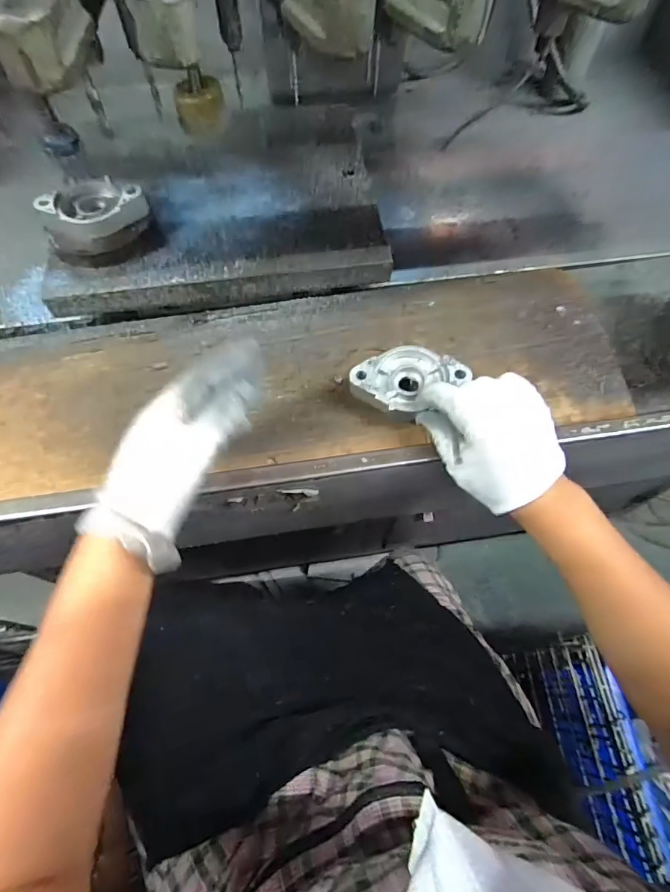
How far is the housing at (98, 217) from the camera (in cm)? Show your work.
Opposite edges: (34, 209), (150, 210)
True size ≈ 11.9 cm
Size in the image = √((150 − 34)² + (210 − 209)²) = 116 px
Focal length ≈ 460 px
Distance = focal length × true size / size in the image = 460 × 11.9 / 116 = 47.2 cm
